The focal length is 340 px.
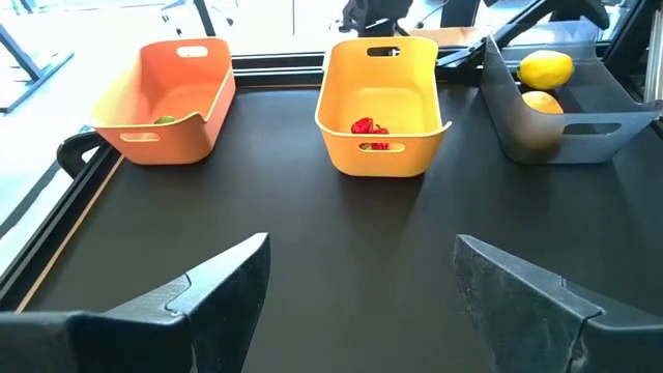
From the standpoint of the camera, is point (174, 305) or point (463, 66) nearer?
point (174, 305)

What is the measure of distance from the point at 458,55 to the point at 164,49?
44.7cm

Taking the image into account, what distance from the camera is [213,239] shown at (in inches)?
14.25

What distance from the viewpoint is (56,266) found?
0.36 meters

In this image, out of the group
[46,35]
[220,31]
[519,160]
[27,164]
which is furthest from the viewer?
[46,35]

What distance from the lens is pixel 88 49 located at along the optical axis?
2.53 metres

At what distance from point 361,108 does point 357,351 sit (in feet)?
1.05

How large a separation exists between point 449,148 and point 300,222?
0.21 metres

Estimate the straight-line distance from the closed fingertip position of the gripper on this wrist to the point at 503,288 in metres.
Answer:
0.04

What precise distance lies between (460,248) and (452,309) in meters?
0.22

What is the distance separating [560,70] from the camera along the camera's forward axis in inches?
16.99

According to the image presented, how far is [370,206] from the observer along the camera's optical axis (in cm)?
37.4

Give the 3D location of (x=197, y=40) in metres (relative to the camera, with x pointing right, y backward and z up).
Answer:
(-0.206, -0.499, 0.223)

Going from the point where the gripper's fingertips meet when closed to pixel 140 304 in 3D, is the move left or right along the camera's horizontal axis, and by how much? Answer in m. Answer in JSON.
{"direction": "left", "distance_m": 0.047}

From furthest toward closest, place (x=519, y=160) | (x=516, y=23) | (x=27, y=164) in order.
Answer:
1. (x=27, y=164)
2. (x=516, y=23)
3. (x=519, y=160)

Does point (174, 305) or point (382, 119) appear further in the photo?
point (382, 119)

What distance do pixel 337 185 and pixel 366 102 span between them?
0.514 ft

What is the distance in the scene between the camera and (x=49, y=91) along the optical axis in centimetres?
220.9

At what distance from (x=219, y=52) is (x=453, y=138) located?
0.36 m

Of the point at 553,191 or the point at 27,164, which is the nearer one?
the point at 553,191

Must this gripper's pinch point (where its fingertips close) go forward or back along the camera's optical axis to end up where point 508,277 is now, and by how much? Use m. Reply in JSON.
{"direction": "back", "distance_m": 0.031}

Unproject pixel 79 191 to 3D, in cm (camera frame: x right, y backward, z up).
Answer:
(-31.2, -40.6, -0.2)

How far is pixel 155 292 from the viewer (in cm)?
6.8

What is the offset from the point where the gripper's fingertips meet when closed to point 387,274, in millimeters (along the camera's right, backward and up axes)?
(41, -212, -62)

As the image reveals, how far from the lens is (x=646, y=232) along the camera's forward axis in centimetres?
32.7

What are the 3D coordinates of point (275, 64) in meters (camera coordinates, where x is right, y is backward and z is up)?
(-0.102, -0.570, 0.213)

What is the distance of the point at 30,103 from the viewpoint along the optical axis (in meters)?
2.14
